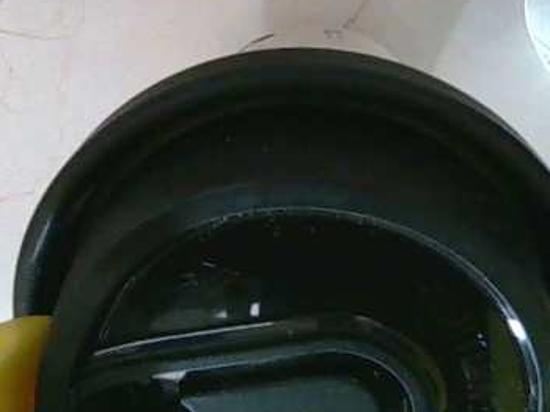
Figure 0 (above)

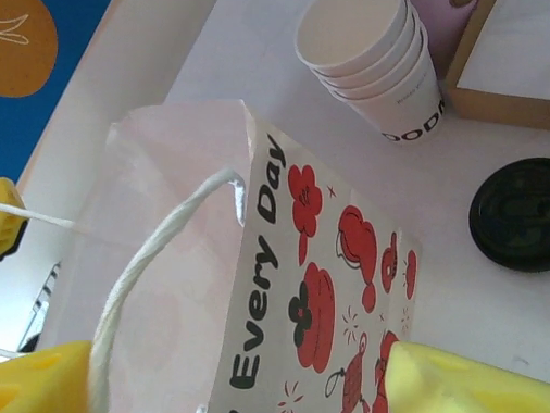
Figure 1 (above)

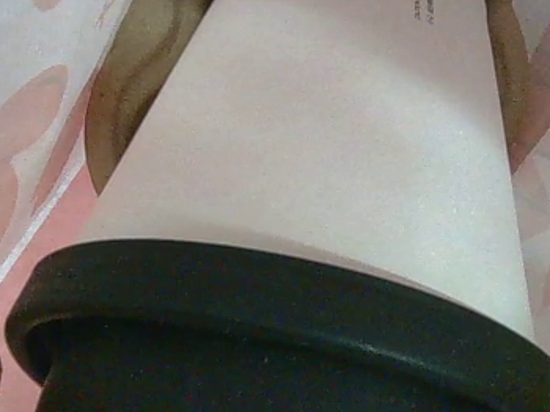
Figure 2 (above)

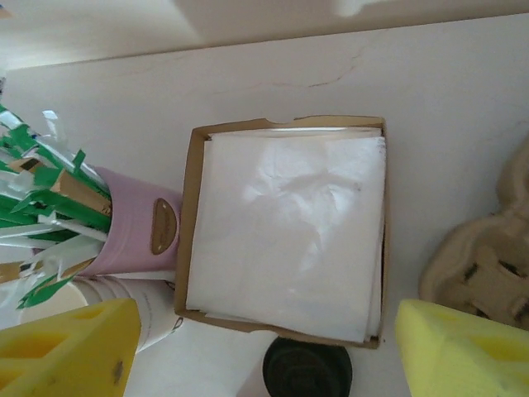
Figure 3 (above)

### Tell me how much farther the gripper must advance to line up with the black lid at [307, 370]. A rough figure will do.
Roughly 0.13 metres

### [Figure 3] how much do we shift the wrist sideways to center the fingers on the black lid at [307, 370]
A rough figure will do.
0.04 metres to the right

